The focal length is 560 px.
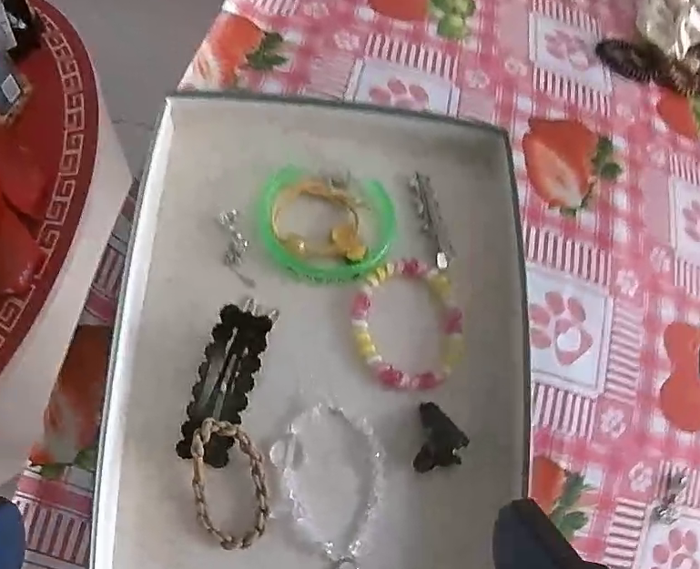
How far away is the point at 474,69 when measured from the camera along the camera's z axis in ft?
1.29

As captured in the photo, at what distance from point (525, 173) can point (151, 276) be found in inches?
9.90

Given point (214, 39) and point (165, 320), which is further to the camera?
point (214, 39)

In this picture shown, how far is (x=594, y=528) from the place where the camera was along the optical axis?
29.3cm

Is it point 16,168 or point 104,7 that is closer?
point 16,168

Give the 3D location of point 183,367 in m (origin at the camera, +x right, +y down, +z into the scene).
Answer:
(-0.088, 0.044, 0.286)

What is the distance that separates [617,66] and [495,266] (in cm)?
24.8

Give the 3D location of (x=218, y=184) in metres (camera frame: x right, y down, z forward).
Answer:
(-0.077, -0.061, 0.325)

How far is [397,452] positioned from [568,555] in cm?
20.4

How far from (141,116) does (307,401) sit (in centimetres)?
84.1

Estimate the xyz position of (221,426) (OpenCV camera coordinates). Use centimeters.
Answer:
(-6.2, 6.9, 26.3)

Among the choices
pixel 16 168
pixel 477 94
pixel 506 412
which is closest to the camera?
pixel 506 412

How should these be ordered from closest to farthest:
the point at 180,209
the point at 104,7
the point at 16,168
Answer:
the point at 180,209, the point at 16,168, the point at 104,7

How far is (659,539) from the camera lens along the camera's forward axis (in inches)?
11.64

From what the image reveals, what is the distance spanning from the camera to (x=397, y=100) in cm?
37.3

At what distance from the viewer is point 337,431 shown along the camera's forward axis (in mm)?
285

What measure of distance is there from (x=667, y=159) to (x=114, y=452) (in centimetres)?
44.7

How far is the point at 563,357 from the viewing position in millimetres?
325

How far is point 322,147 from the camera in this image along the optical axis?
0.34m

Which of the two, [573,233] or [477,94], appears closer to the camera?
[573,233]

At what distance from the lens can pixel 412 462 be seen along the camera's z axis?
0.28m

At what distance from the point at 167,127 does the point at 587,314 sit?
28.4 centimetres

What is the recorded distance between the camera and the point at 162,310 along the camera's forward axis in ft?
0.97
